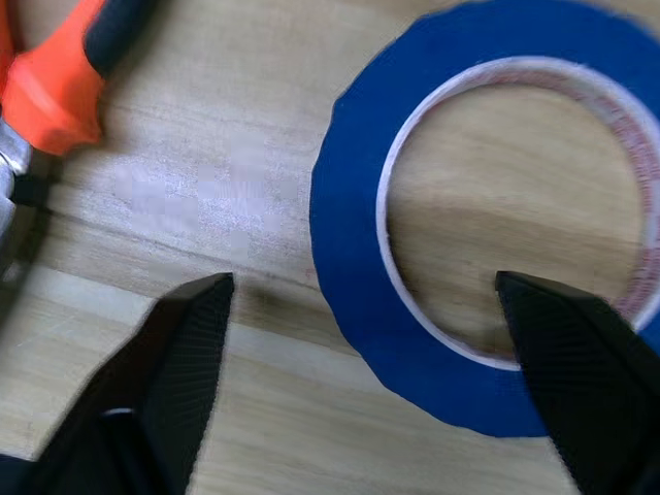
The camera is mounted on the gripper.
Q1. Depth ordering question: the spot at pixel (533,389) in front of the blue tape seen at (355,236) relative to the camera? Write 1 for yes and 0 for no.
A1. 1

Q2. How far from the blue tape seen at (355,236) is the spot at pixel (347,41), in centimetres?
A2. 5.3 centimetres

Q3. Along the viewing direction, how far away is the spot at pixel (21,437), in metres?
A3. 0.115 metres

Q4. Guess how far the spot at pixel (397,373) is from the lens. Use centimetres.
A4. 11.1 centimetres

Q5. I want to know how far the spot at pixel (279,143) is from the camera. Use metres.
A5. 0.111 metres

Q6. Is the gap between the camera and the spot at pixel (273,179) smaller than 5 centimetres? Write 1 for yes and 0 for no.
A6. 0

